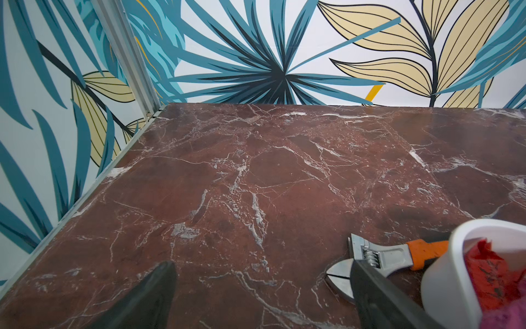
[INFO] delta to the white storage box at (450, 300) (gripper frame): Right: 12 cm, down: 4 cm and forward: 1 cm
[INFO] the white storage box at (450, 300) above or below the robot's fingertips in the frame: Below
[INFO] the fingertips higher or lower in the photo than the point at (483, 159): Lower
